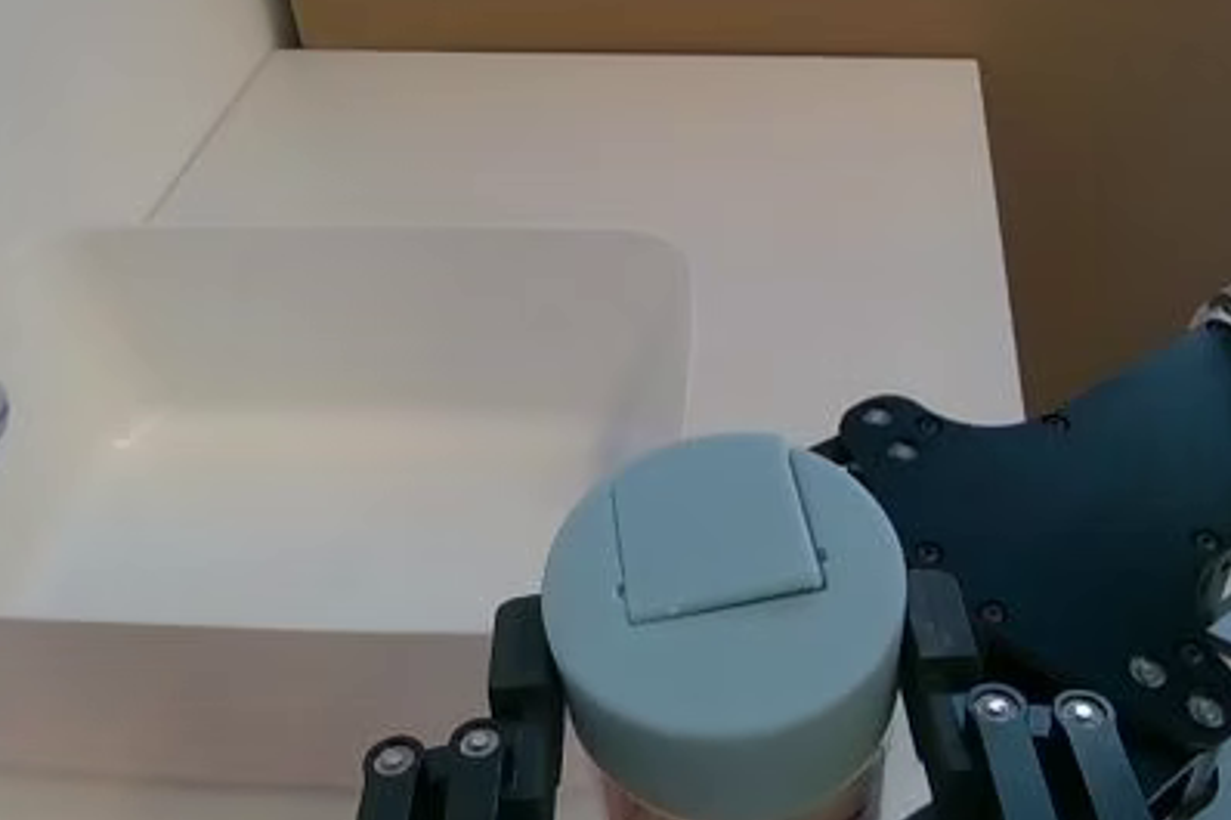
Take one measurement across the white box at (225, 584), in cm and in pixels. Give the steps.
Physical span ≈ 22.1 cm
Opposite edges: (225, 230), (225, 781)
Apparent span = 781 - 230 = 551 px
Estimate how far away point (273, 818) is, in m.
0.435
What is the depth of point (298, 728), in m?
0.403
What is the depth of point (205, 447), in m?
0.574
